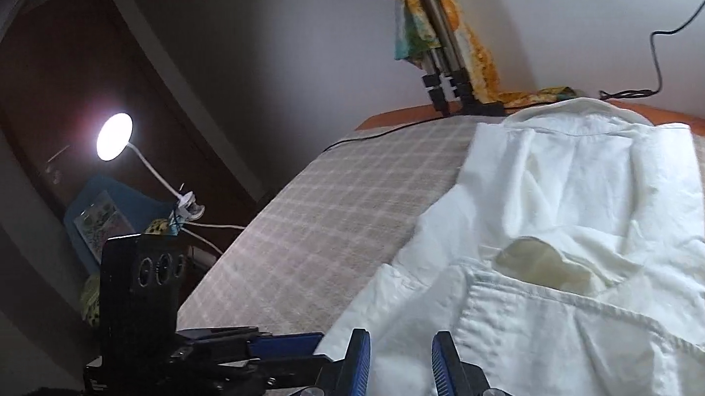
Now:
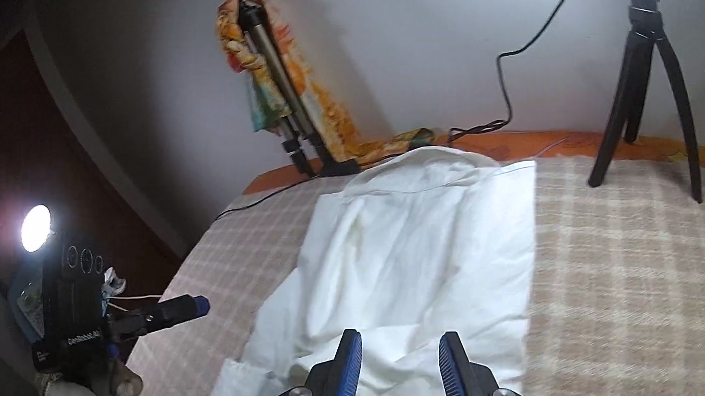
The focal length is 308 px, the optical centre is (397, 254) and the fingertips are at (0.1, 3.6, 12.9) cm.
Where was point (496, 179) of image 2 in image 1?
[660, 131]
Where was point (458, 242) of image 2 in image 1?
[645, 171]
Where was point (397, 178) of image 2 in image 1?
[556, 121]
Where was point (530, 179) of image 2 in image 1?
[689, 137]
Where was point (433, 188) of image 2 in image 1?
[596, 135]
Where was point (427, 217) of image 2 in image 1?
[599, 155]
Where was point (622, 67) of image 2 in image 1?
out of view
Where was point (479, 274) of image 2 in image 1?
[672, 196]
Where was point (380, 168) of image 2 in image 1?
[538, 110]
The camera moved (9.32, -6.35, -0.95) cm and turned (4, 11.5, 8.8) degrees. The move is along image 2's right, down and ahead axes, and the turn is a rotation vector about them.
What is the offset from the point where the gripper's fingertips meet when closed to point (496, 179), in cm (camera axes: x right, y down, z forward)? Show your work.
Same point in image 1: (660, 131)
Lens distortion: too large to triangulate
Depth ≈ 23.8 cm
Right of the camera ≈ 8.1 cm
Down from the camera ≈ -6.2 cm
Offset = (right, down, depth) - fingertips = (8.1, -6.2, 23.8) - (0.1, 3.6, 12.9) = (8.0, -9.8, 10.9) cm
Between the fingers? no
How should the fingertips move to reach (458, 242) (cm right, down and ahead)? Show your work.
Same point in image 1: (645, 171)
Lens distortion: too large to triangulate
Depth ≈ 22.8 cm
Right of the camera = (x - centre x) * depth / focal length = (458 - 397) * 22.8 / 308 = 4.5 cm
Down from the camera = (y - centre y) * depth / focal length = (242 - 254) * 22.8 / 308 = -0.9 cm
Offset = (right, down, depth) - fingertips = (4.5, -0.9, 22.8) - (0.1, 3.6, 12.9) = (4.4, -4.5, 9.9) cm
Between the fingers? no
